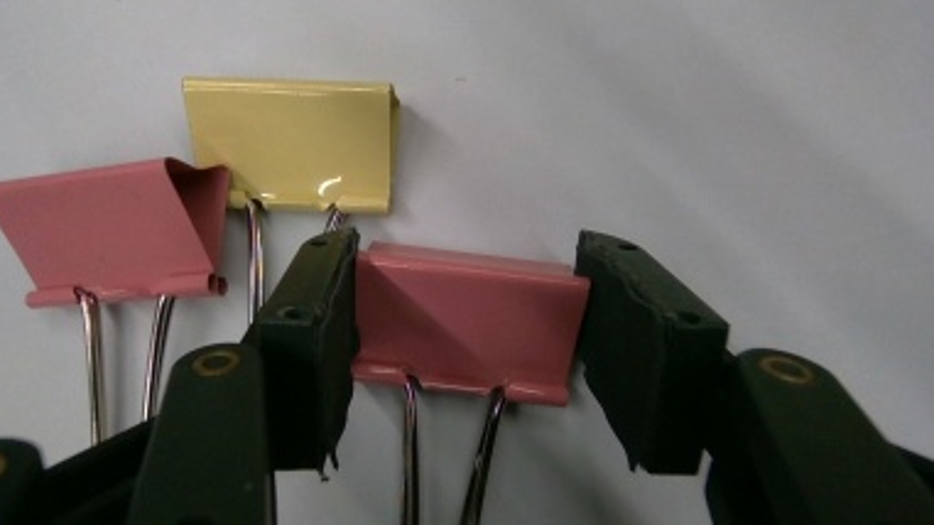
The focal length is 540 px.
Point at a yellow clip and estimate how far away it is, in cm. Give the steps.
Position in the image: (290, 143)
Opposite edges: (193, 142), (394, 147)
Size in the image = sqrt((394 - 193)^2 + (147 - 142)^2) = 201 px
Actual size: about 4.1 cm
Distance = focal length * actual size / size in the image = 540 * 4.1 / 201 = 11.0 cm
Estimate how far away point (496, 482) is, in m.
0.102
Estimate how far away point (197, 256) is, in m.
0.103
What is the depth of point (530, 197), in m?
0.115
